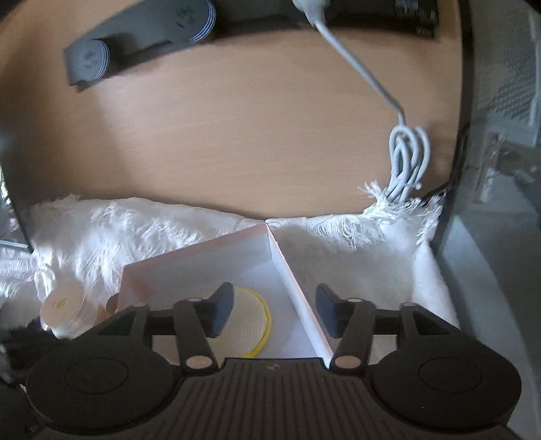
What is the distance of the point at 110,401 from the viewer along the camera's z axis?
0.117 feet

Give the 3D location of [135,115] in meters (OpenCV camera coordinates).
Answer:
(-0.200, -0.161, 0.304)

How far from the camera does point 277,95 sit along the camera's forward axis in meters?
0.273

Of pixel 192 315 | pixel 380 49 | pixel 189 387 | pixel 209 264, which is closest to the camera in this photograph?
pixel 189 387

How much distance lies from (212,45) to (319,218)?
0.845 feet

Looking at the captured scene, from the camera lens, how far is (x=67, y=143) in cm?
33.2

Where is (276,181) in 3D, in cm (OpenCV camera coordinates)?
(0.5, -6.1, 33.8)

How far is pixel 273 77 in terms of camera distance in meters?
0.260

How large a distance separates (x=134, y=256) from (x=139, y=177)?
12.6 centimetres

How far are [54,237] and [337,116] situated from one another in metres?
0.518

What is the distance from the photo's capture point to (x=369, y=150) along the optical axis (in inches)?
11.51

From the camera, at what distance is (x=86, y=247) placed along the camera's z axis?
1.123 feet

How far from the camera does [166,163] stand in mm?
344

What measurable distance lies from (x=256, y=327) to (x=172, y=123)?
0.283 m

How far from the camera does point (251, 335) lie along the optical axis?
0.842ft

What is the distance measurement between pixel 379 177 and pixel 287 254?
0.512 ft

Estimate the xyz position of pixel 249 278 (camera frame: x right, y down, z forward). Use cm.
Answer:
(-3.0, 6.6, 32.2)

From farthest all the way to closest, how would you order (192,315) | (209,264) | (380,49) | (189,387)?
(209,264) > (380,49) > (192,315) > (189,387)

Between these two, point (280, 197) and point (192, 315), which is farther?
point (280, 197)

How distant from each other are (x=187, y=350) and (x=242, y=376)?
0.062 ft

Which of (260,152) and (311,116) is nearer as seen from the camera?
(311,116)

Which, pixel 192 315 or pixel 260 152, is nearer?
pixel 192 315

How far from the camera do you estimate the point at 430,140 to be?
261 mm
